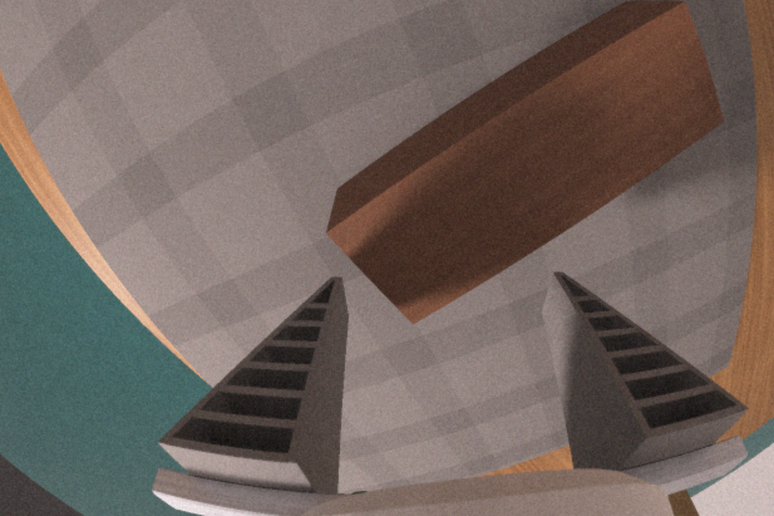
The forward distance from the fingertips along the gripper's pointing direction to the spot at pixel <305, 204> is 0.03 metres.
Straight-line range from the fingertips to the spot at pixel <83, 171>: 0.13 metres.
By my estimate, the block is 0.09 metres from the camera.
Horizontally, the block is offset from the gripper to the right.
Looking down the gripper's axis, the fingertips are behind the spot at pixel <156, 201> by 0.03 metres.
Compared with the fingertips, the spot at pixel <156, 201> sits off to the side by 0.10 metres left.
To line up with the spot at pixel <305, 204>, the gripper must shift left.
